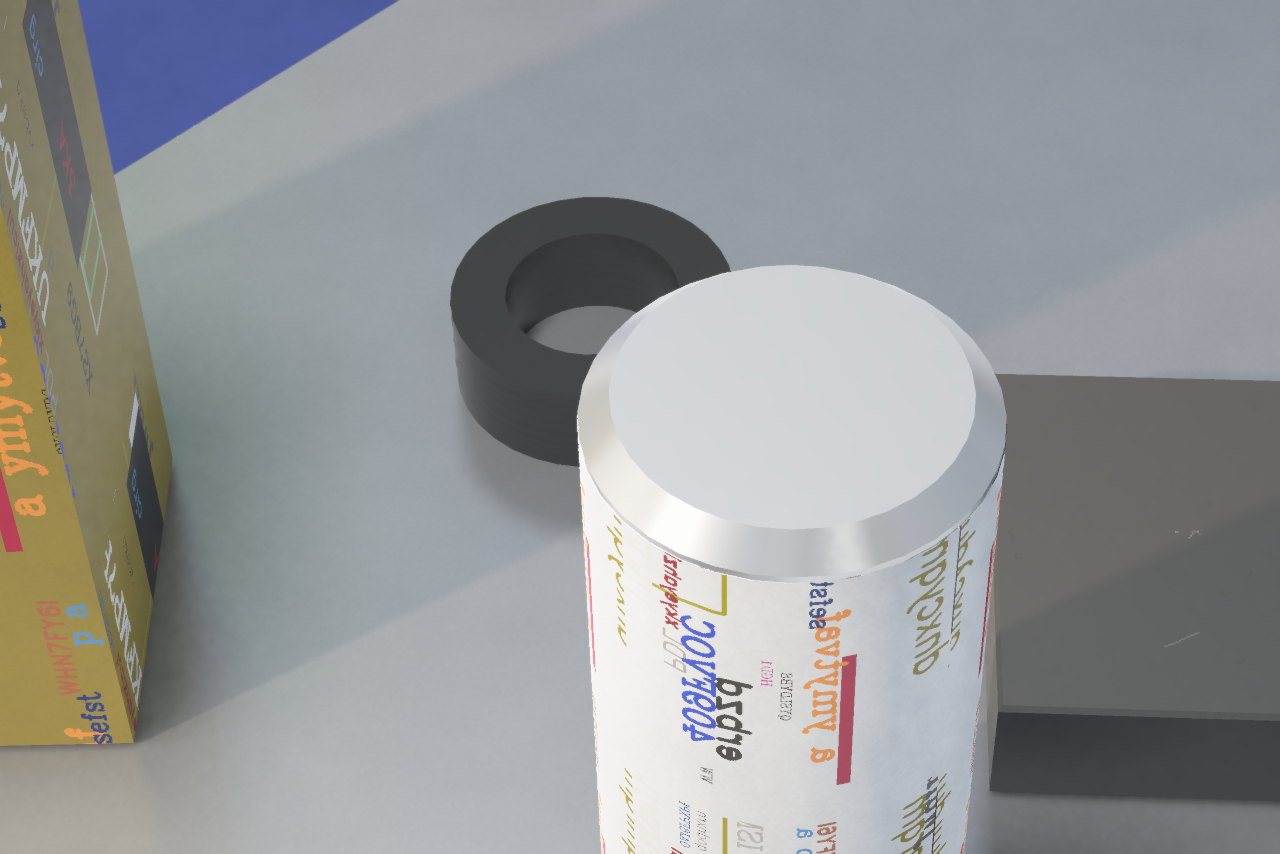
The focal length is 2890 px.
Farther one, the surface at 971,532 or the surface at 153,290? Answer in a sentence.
Ranking the surface at 971,532 and the surface at 153,290 by depth, the farther comes out as the surface at 153,290.
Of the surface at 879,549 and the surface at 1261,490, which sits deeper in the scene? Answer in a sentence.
Given the surface at 879,549 and the surface at 1261,490, the farther one from the lens is the surface at 1261,490.
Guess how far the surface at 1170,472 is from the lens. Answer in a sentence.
The surface at 1170,472 lies at roughly 494 mm from the camera.
